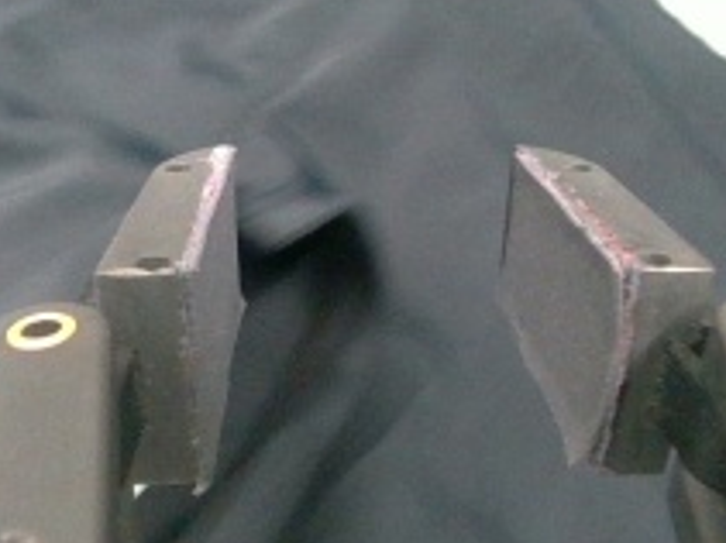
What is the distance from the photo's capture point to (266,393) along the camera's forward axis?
152 millimetres

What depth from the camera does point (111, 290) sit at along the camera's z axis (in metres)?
0.079

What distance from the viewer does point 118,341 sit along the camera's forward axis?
0.079m

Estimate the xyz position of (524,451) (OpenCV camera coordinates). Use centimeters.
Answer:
(3.2, 3.6, 15.3)

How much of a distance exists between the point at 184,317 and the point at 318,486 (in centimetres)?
7.4

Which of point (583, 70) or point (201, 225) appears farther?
point (583, 70)

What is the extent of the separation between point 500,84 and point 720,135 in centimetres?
6.1

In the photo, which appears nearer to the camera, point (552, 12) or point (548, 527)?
point (548, 527)

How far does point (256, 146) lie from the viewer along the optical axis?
0.184m

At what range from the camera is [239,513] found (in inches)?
5.40

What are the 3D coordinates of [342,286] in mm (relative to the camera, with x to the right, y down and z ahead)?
(-5, 3, 167)

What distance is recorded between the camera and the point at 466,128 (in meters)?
0.192

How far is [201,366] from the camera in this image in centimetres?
8.5

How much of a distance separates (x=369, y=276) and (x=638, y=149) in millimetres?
81

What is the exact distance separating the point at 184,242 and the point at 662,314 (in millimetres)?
53

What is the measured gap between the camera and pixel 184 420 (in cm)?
8.2

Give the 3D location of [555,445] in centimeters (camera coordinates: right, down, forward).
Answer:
(3.9, 3.5, 15.5)

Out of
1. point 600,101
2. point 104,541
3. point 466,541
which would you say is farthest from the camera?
point 600,101

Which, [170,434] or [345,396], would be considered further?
[345,396]

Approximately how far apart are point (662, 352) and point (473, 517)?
0.075 metres

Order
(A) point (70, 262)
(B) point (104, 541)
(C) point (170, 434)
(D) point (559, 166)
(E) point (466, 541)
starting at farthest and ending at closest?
(A) point (70, 262) > (E) point (466, 541) > (D) point (559, 166) > (C) point (170, 434) > (B) point (104, 541)

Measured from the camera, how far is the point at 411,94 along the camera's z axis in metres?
0.193

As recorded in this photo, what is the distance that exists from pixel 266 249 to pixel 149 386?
0.086 meters
